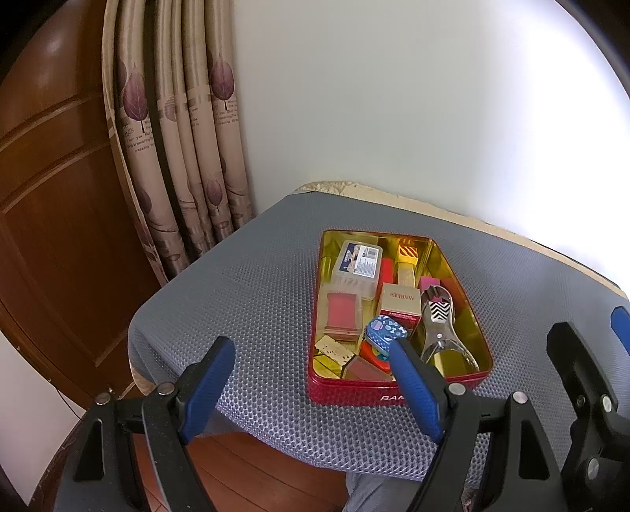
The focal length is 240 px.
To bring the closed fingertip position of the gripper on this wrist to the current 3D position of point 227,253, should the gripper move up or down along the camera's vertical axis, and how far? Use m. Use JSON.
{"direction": "up", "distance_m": 0.065}

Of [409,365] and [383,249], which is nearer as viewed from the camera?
[409,365]

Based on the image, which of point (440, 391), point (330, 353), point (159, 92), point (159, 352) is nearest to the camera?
point (440, 391)

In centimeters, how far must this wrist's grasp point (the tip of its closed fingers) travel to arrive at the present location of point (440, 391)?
7.8

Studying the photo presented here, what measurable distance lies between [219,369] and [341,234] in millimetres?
284

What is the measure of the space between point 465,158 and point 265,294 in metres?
0.544

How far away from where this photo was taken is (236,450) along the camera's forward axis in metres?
0.548

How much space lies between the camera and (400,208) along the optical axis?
527 mm

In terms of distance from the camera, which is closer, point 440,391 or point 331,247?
point 440,391

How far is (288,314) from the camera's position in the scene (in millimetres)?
288

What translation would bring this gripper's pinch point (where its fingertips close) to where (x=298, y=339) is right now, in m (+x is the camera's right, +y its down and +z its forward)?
(-0.013, 0.040, 0.127)

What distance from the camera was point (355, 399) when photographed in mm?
183

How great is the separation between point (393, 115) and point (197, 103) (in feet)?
1.747

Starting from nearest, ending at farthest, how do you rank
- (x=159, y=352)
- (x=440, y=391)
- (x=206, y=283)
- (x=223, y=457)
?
(x=440, y=391)
(x=159, y=352)
(x=206, y=283)
(x=223, y=457)

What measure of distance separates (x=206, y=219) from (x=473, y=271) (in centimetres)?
73.5

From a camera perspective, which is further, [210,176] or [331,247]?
[210,176]

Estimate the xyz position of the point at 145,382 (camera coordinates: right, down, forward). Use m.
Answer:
(-0.328, 0.221, 0.359)

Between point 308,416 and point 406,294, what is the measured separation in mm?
158

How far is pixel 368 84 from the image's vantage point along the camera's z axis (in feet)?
1.459

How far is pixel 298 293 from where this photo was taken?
1.038 ft

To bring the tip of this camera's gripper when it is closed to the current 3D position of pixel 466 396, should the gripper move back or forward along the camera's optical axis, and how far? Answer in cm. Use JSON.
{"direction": "back", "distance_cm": 6.8}

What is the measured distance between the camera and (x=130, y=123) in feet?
1.236

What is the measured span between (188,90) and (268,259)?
1.882 feet

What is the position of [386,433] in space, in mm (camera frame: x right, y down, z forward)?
(67, 144, 172)

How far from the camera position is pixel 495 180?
433 millimetres

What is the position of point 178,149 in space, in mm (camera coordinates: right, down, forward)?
(-361, -332, 522)

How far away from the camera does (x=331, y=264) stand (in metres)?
0.330
